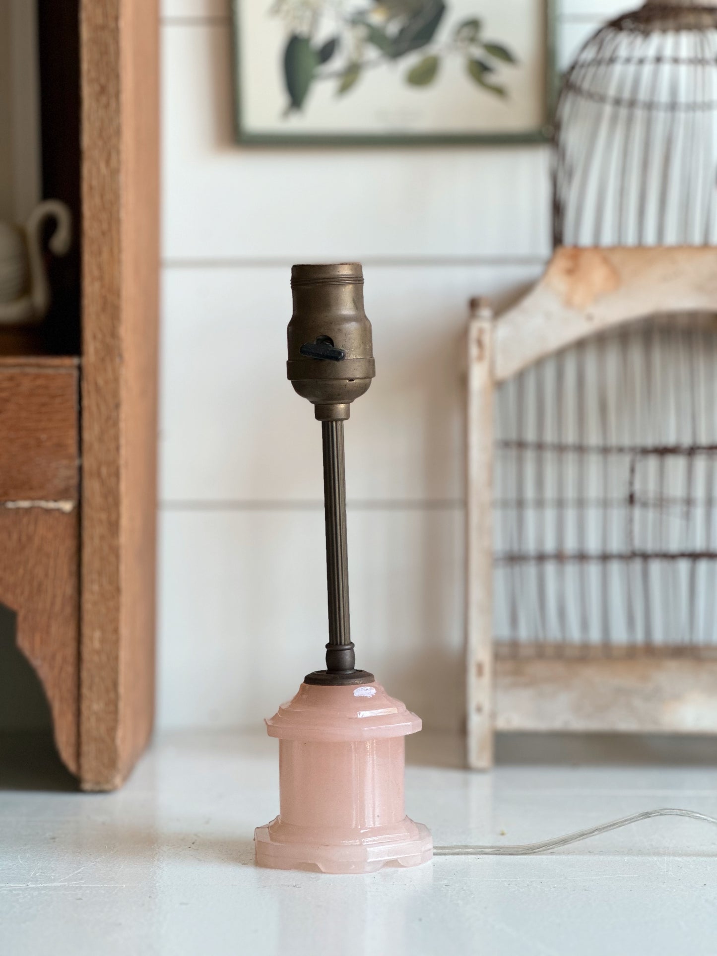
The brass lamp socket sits 0.778 meters from the camera.
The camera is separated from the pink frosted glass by 0.773 meters.
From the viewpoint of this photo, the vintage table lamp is 0.785 meters away.
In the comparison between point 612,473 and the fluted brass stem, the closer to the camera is the fluted brass stem.
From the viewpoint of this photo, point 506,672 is 0.958 meters away.
